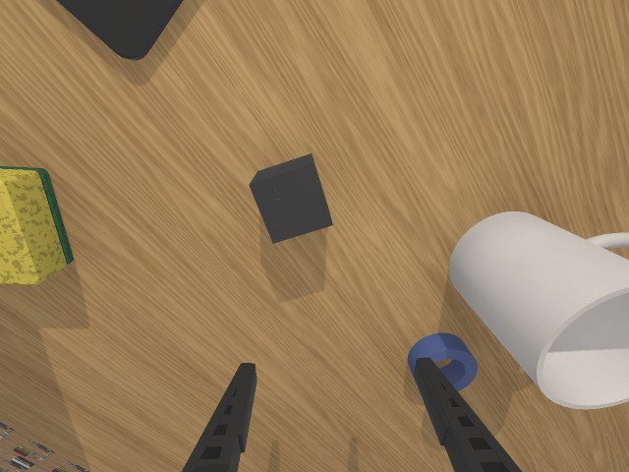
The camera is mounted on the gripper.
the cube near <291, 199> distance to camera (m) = 0.16
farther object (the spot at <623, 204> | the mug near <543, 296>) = spot at <623, 204>
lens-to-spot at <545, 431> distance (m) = 0.31
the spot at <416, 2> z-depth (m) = 0.16
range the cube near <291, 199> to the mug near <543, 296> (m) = 0.14
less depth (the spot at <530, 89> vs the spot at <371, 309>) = spot at <530, 89>
